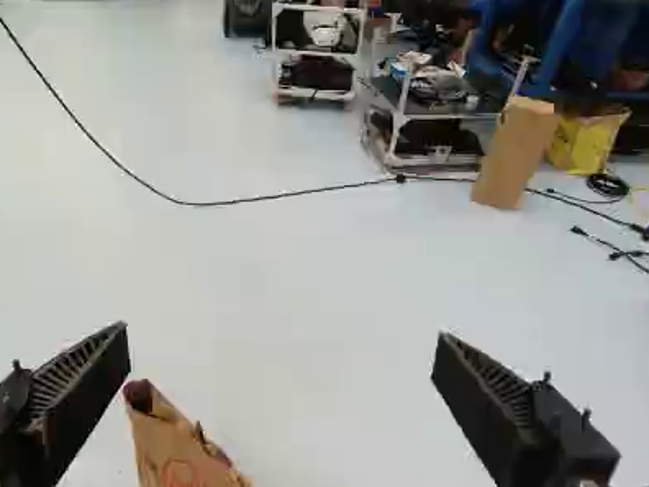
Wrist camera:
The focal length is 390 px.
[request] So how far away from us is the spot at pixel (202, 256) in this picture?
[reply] about 55 inches
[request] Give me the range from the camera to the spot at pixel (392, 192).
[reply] about 75 inches
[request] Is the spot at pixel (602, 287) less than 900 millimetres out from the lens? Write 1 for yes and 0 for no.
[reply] 0
